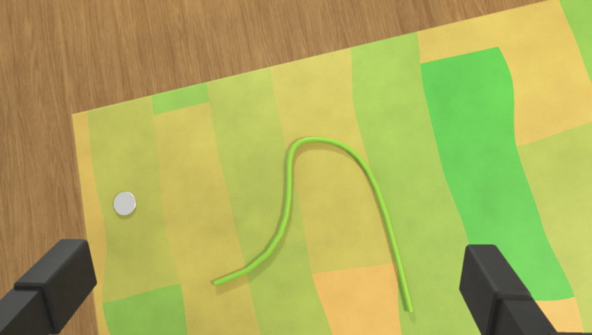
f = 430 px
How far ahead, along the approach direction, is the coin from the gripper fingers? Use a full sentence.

Looking down the gripper's axis, the fingertips are behind the coin by 23.0 cm.

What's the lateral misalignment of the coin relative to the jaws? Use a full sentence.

The sideways correction needed to align the end effector with the coin is 15.0 cm left.

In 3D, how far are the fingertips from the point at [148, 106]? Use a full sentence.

The point at [148, 106] lies roughly 30.5 cm from the fingertips.

